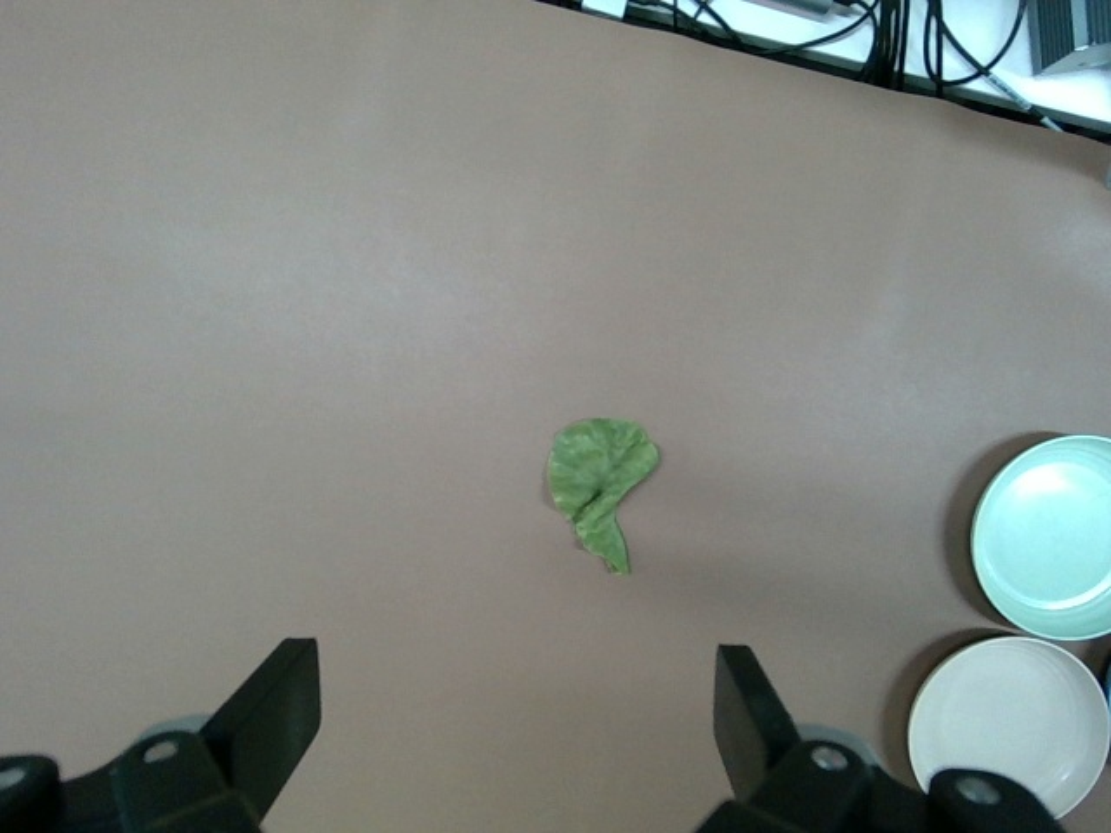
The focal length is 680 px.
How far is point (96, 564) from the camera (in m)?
0.632
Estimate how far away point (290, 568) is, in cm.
63.9
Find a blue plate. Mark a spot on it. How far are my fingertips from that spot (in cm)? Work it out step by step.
Where the fingertips would meet: at (518, 678), depth ≈ 16.4 cm
Blue plate: at (1044, 512), depth ≈ 65.0 cm
Ahead = object depth − fingertip depth = 65.0 − 16.4 = 48.6 cm
Right of the fingertips ≈ 48.2 cm
Down from the fingertips ≈ 2.4 cm
Distance = √(ahead² + right² + down²) = √(48.6² + 48.2² + 2.4²) = 68.5 cm
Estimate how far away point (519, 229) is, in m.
0.625
